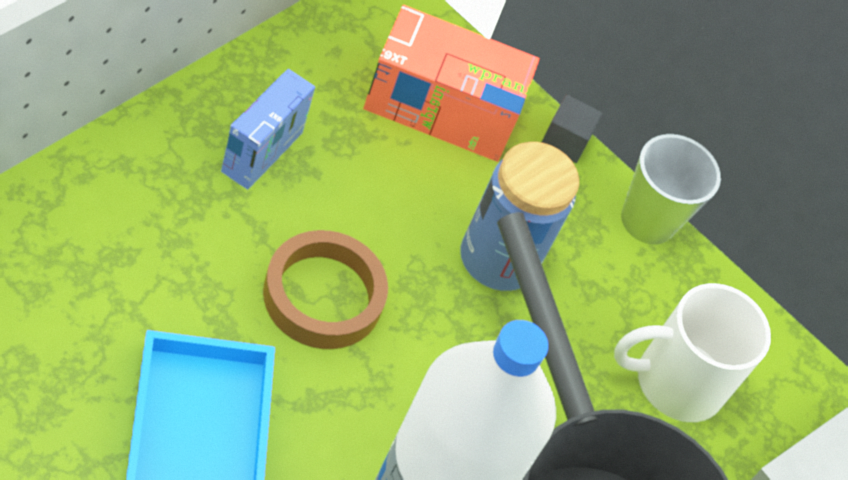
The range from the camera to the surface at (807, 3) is 1.60 m.
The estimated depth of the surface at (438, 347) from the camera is 1.29 m.
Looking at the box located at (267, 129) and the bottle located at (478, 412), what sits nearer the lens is the bottle.
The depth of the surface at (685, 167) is 1.38 m.
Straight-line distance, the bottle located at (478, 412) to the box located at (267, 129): 0.41 m.
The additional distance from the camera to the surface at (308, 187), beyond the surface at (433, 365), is 0.35 m.
